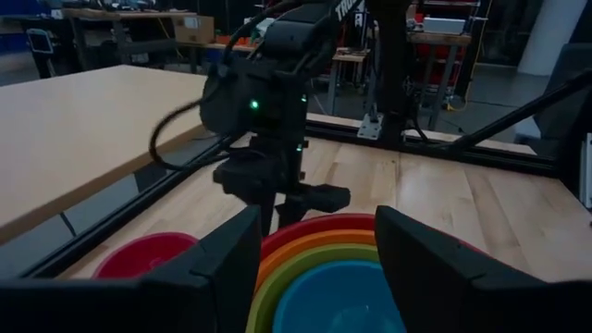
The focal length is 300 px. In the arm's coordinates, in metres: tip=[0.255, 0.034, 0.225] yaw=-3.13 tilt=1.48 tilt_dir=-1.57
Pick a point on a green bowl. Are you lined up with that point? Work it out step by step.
Green bowl: pixel (321, 254)
Going straight down, the gripper lands: below the image
Gap right in the image ≈ 0.022 m
Gap up in the image ≈ 0.143 m
Image right, in the arm's axes = (cos(yaw), sin(yaw)) = (cos(-3.13), sin(-3.13)) = (-1.000, -0.012)
Image up, in the arm's axes = (-sin(yaw), cos(yaw)) = (0.012, -1.000)
Move = gap right × image right + gap up × image up = 0.022 × (-1.000, -0.012) + 0.143 × (0.012, -1.000) = (-0.020, -0.143) m
Goal = tip + move = (0.255, 0.034) + (-0.020, -0.143) = (0.235, -0.109) m
Length of the move = √((-0.020)² + (-0.143)²) = 0.144 m
Lined up (within 0.02 m)? 0.144 ≥ 0.02, so no
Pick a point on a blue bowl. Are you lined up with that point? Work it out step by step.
Blue bowl: pixel (336, 301)
Going straight down, the gripper lands: below the image
Gap right in the image ≈ 0.038 m
Gap up in the image ≈ 0.118 m
Image right, in the arm's axes = (cos(yaw), sin(yaw)) = (cos(-3.13), sin(-3.13)) = (-1.000, -0.012)
Image up, in the arm's axes = (-sin(yaw), cos(yaw)) = (0.012, -1.000)
Move = gap right × image right + gap up × image up = 0.038 × (-1.000, -0.012) + 0.118 × (0.012, -1.000) = (-0.037, -0.118) m
Goal = tip + move = (0.255, 0.034) + (-0.037, -0.118) = (0.218, -0.084) m
Length of the move = √((-0.037)² + (-0.118)²) = 0.124 m
Lined up (within 0.02 m)? 0.124 ≥ 0.02, so no
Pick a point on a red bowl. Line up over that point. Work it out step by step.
Red bowl: pixel (146, 252)
Going straight down, the gripper lands: below the image
Gap right in the image ≈ -0.179 m
Gap up in the image ≈ 0.186 m
Image right, in the arm's axes = (cos(yaw), sin(yaw)) = (cos(-3.13), sin(-3.13)) = (-1.000, -0.012)
Image up, in the arm's axes = (-sin(yaw), cos(yaw)) = (0.012, -1.000)
Move = gap right × image right + gap up × image up = -0.179 × (-1.000, -0.012) + 0.186 × (0.012, -1.000) = (0.181, -0.184) m
Goal = tip + move = (0.255, 0.034) + (0.181, -0.184) = (0.436, -0.150) m
Length of the move = √(0.181² + (-0.184)²) = 0.258 m
Lined up before the move (within 0.02 m)? 0.258 ≥ 0.02, so no
